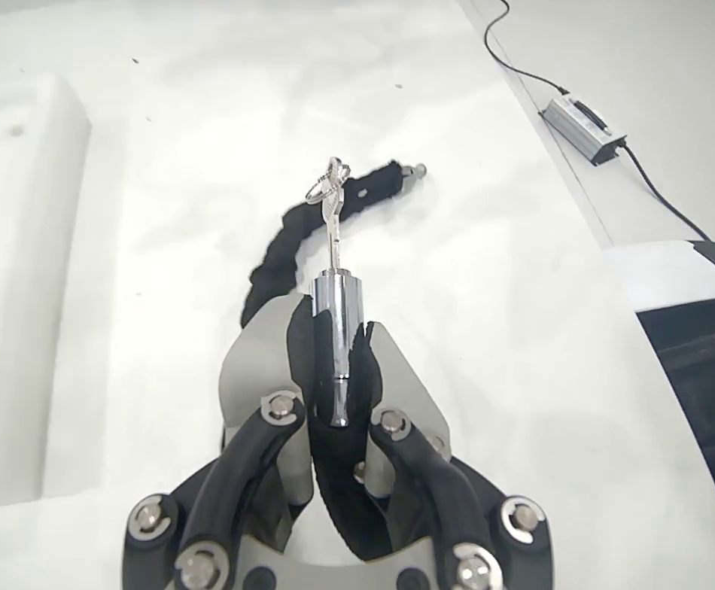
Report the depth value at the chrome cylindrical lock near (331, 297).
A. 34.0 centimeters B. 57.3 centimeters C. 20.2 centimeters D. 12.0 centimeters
D
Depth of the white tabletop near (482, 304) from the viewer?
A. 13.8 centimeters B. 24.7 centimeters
B
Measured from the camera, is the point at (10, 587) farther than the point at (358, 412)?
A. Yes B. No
A
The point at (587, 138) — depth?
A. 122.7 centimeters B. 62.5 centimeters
A
